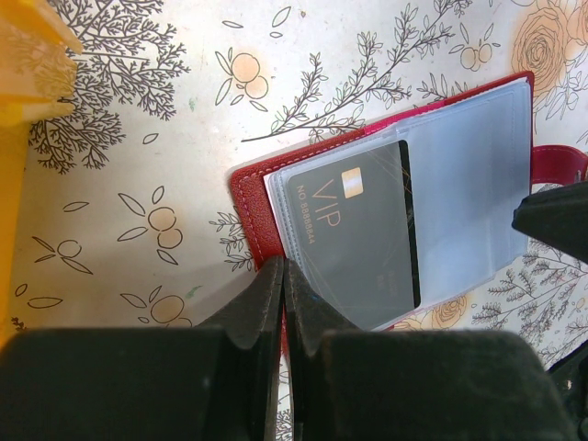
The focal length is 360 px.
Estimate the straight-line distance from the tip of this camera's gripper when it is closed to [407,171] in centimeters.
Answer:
6.9

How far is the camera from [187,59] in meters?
0.12

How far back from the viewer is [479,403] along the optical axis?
1.17 inches

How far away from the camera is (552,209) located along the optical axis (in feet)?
0.45

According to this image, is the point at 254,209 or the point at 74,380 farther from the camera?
the point at 254,209

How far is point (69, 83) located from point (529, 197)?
0.577ft

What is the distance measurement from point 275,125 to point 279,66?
0.02 m

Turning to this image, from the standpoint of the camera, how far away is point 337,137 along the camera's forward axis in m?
0.15

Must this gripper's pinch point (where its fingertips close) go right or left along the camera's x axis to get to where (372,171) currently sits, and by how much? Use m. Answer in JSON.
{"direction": "right", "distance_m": 0.038}

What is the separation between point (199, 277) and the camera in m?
0.14

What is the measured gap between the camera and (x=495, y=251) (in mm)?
201

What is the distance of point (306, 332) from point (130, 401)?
49mm

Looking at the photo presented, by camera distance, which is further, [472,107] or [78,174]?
[472,107]

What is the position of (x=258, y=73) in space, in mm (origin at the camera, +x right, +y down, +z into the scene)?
(-10, -53, 128)

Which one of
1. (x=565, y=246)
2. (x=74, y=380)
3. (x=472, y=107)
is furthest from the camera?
(x=472, y=107)

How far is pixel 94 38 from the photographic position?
106 mm

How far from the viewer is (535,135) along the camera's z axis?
19.4 cm

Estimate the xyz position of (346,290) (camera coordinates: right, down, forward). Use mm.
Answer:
(27, 30, 163)

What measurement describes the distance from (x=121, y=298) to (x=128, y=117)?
6.5cm

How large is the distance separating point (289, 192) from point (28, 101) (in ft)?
0.28

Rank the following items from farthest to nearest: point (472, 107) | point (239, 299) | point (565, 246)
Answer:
point (472, 107) > point (565, 246) > point (239, 299)

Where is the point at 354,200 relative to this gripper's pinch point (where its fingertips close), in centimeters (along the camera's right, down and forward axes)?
(3.0, -2.8, 0.2)

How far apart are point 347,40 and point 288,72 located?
1.08 inches

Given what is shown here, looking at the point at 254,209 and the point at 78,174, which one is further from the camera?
the point at 254,209

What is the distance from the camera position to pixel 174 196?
129 mm

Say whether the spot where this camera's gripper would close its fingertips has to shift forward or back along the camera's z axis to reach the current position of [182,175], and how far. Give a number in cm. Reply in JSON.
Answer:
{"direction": "back", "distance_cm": 2.1}

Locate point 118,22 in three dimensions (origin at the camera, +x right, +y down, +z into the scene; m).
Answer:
(-0.051, -0.061, 0.107)
